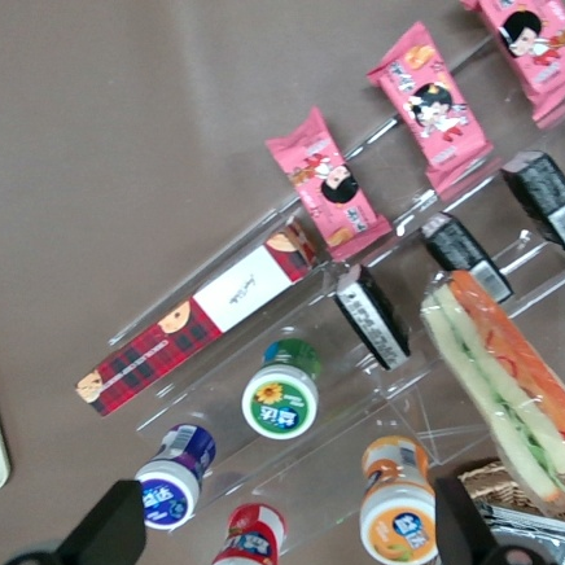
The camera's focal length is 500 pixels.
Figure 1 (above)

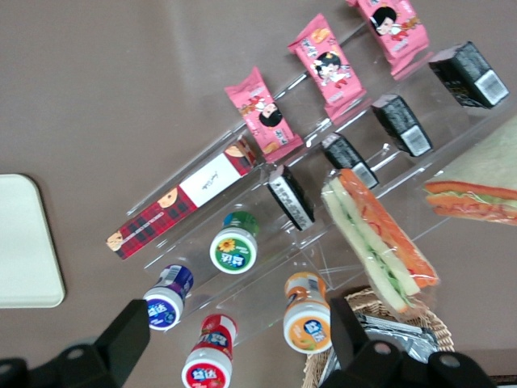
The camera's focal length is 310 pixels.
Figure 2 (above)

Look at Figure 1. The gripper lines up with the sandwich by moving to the right.
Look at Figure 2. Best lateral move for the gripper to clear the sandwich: left.
